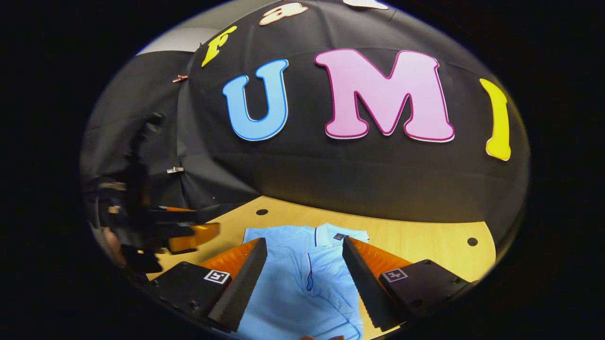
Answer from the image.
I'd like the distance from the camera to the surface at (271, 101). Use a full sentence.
The distance from the camera to the surface at (271, 101) is 17.2 in.

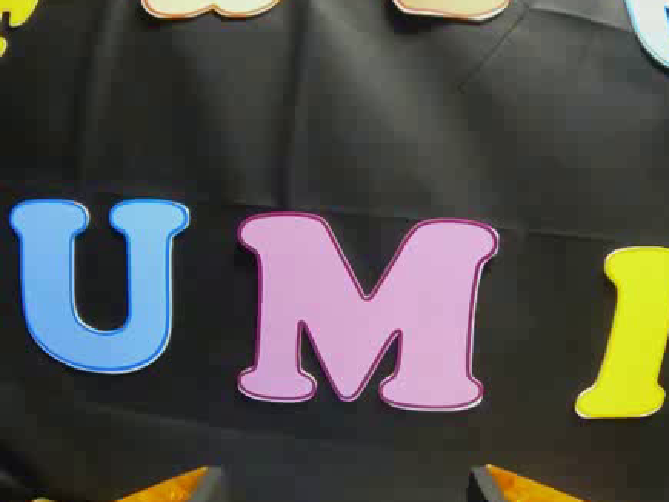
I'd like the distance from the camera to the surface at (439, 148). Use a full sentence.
The distance from the camera to the surface at (439, 148) is 26.2 in.

